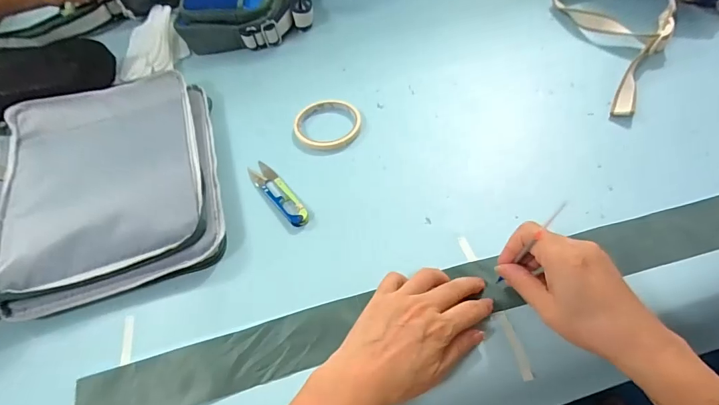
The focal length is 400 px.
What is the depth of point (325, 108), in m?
0.531
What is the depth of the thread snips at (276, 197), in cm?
47.6
